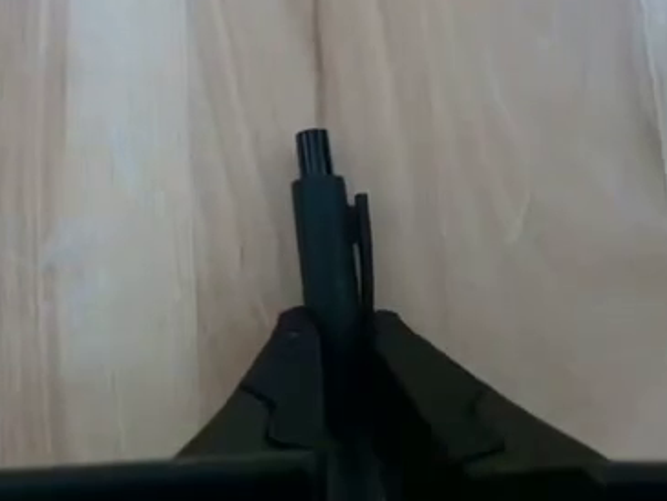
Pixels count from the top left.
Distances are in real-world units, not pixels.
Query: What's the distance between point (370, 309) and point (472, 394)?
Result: 3.3 cm.
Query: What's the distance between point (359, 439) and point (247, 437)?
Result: 4.0 cm.
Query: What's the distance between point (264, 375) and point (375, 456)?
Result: 2.6 cm.
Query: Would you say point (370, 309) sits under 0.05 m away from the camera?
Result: No.
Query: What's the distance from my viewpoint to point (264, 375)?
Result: 8.1 cm.
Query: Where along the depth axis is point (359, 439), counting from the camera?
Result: 9.9 cm.
